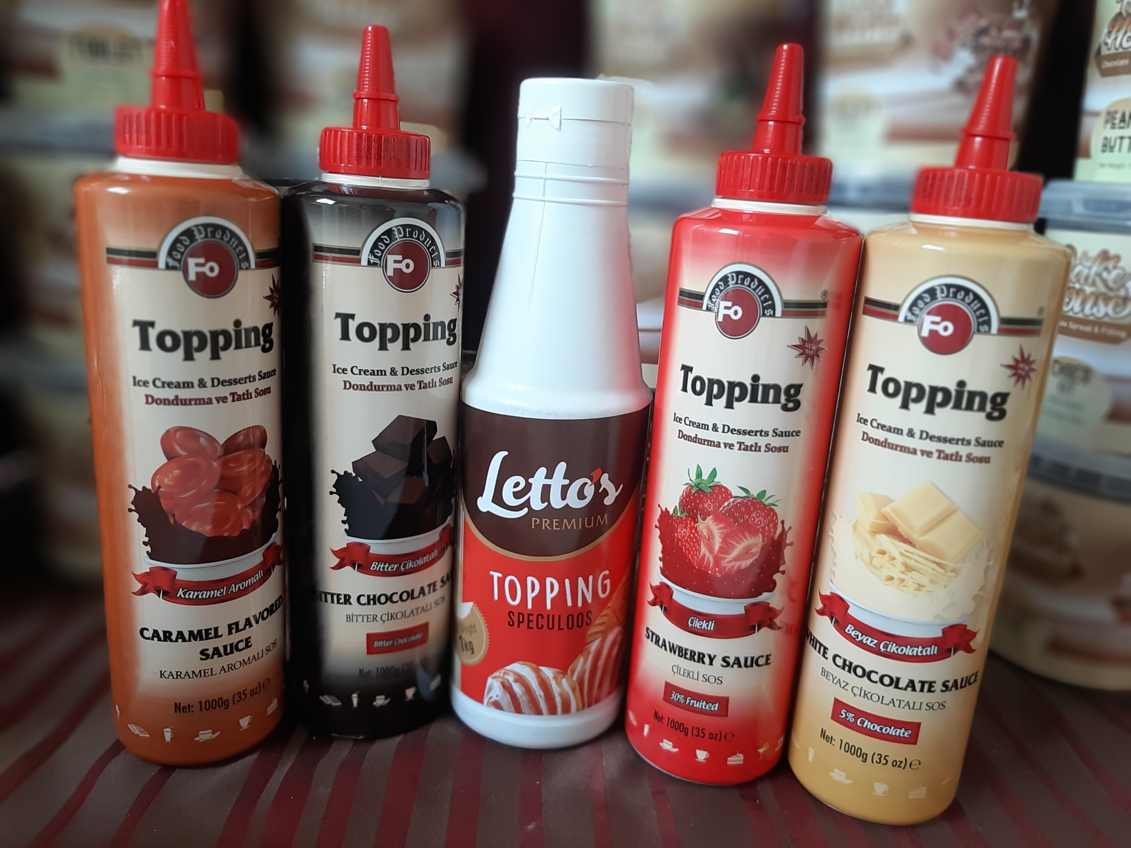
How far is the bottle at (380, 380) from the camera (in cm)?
35.1
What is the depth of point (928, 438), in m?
0.298
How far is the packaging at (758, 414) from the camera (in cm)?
33.7
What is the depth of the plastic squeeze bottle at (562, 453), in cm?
37.5
